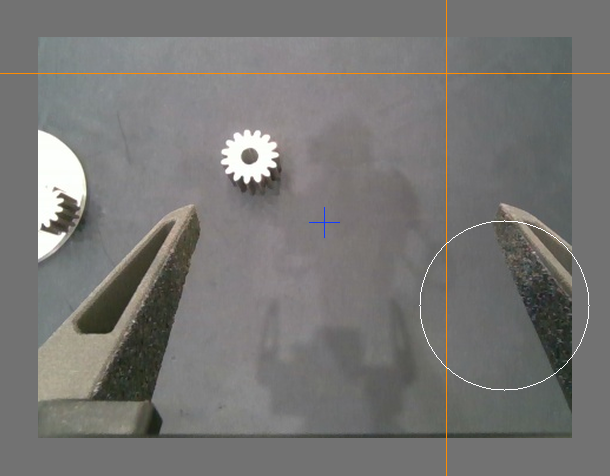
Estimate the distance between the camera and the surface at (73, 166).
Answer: About 366 millimeters from the camera.
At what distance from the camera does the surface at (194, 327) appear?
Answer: 339 millimeters from the camera.
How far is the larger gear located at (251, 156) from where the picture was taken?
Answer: Estimated at 349 millimeters.
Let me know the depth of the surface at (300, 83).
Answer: Roughly 385 millimeters from the viewpoint.
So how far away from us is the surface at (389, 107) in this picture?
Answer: Looks like 377 millimeters.
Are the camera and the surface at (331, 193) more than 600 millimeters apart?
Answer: no
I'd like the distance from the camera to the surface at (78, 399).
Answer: 67 millimeters or so.
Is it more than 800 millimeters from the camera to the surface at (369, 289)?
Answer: no
